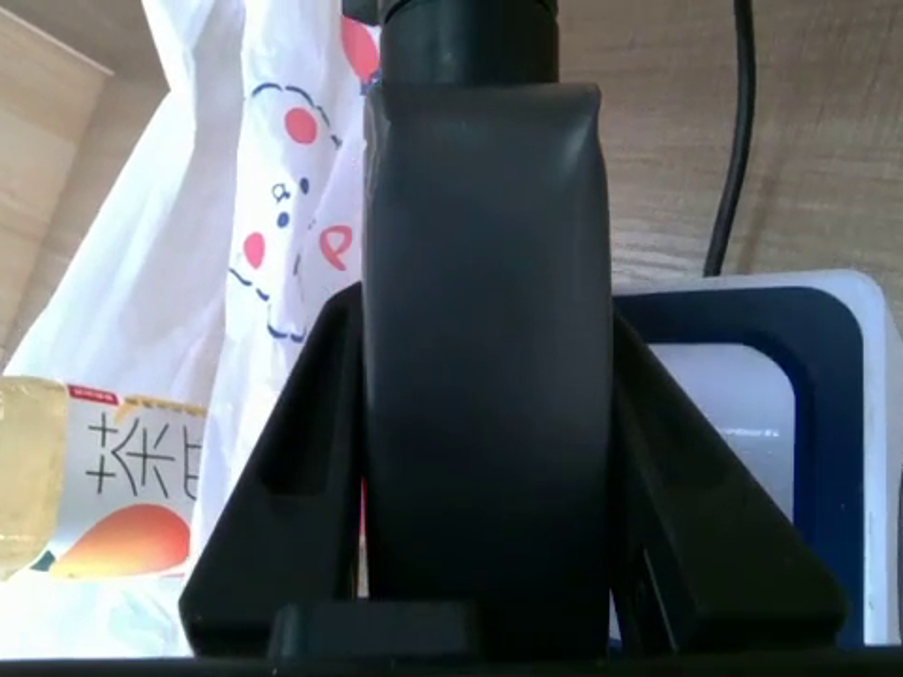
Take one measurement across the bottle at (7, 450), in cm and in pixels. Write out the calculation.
Real size: about 6.2 cm
Edges: (7, 378), (7, 578)
Size in the image = 578 - 378 = 200 px
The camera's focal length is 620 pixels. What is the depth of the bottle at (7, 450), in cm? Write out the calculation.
Depth = focal length * real size / size in the image = 620 * 6.2 / 200 = 19.2 cm
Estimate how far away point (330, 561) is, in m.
0.072
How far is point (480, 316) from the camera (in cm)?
8.3
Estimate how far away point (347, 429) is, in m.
0.091
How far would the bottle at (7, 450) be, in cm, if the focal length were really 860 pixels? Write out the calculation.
Depth = focal length * real size / size in the image = 860 * 6.2 / 200 = 26.7 cm
